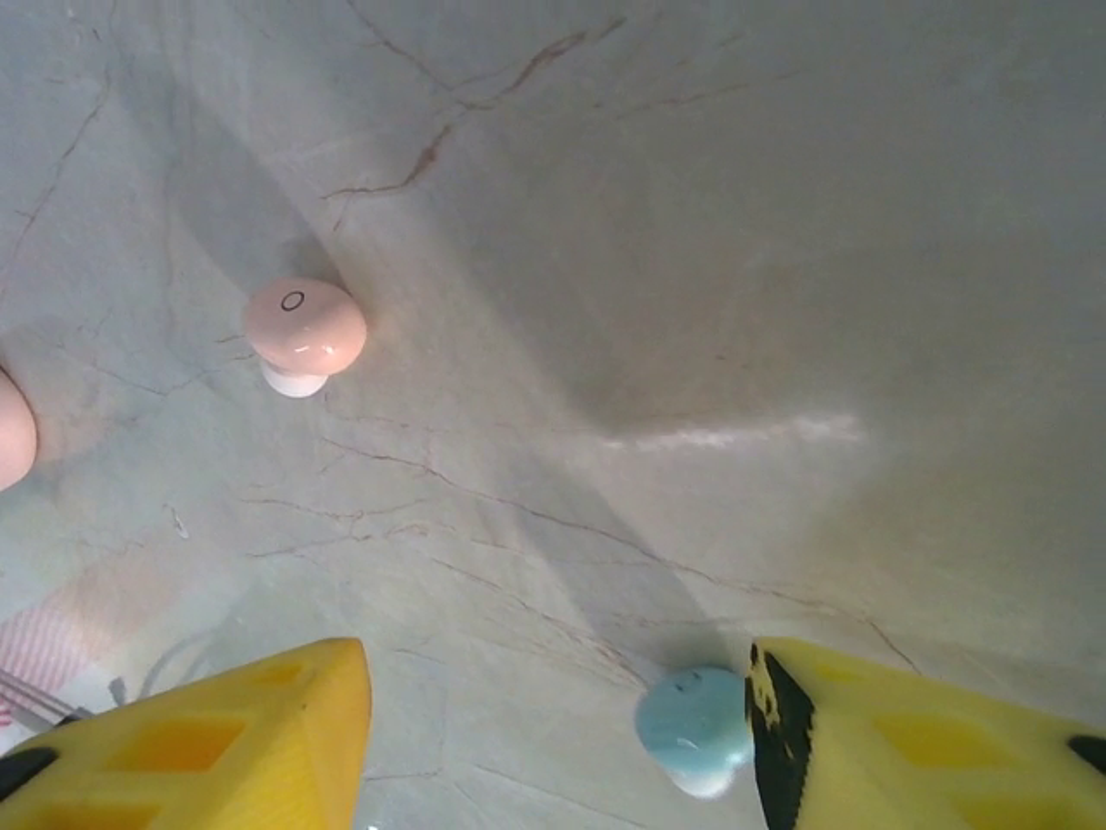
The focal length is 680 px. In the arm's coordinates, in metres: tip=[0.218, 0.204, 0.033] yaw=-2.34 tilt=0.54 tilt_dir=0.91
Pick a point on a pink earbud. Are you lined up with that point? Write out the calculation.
Pink earbud: at (303, 332)
Where the gripper would land: (633, 564)
Gap right in the image ≈ -0.053 m
Gap up in the image ≈ 0.036 m
Image right, in the arm's axes = (cos(yaw), sin(yaw)) = (cos(-2.34), sin(-2.34)) = (-0.696, -0.718)
Image up, in the arm's axes = (-sin(yaw), cos(yaw)) = (0.718, -0.696)
Move = gap right × image right + gap up × image up = -0.053 × (-0.696, -0.718) + 0.036 × (0.718, -0.696) = (0.063, 0.013) m
New position = tip + move = (0.218, 0.204) + (0.063, 0.013) = (0.281, 0.217) m
Distance to move = √(0.063² + 0.013²) = 0.064 m
Lined up (within 0.02 m)? 0.064 ≥ 0.02, so no
